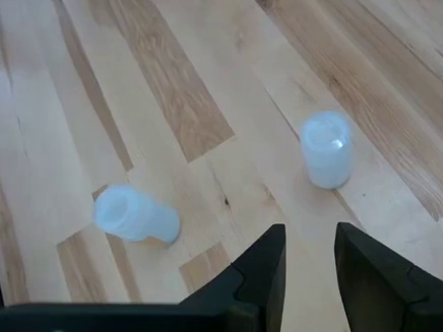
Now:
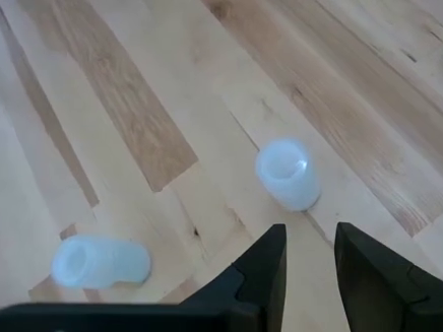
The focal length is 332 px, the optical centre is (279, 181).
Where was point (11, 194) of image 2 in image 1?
[49, 153]
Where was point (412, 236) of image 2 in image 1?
[436, 220]
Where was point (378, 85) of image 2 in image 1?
[412, 80]
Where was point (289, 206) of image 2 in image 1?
[319, 183]
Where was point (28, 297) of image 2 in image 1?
[57, 251]
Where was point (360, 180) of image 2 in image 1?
[389, 165]
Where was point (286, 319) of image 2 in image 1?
[308, 289]
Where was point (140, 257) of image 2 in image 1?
[172, 219]
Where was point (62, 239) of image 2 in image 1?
[95, 197]
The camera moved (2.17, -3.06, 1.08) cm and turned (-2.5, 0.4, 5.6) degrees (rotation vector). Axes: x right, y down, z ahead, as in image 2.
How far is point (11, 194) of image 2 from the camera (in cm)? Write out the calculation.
Match in image 1: (49, 153)
Lens distortion: small
With the camera's turn undone = (49, 153) rotated by (2.5, -0.4, -5.6) degrees = (42, 161)
Disparity in y = 161 - 194 = -33 px
Pixels from centre = 161 - 181 = -20 px
Depth = (focal length * move down - pixels from centre * move ahead) / disparity = (332 * (-3.06) - (-20) * 1.08) / (-33) = (-1015.92 - (-21.6)) / (-33) = -994.32 / (-33) = 30.1 cm
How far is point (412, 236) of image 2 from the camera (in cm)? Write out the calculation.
Match in image 1: (436, 220)
Lens distortion: small
With the camera's turn undone = (436, 220) rotated by (2.5, -0.4, -5.6) degrees = (435, 190)
Disparity in y = 190 - 236 = -46 px
Pixels from centre = 190 - 181 = 9 px
Depth = (focal length * move down - pixels from centre * move ahead) / disparity = (332 * (-3.06) - 9 * 1.08) / (-46) = (-1015.92 - 9.72) / (-46) = -1025.64 / (-46) = 22.3 cm
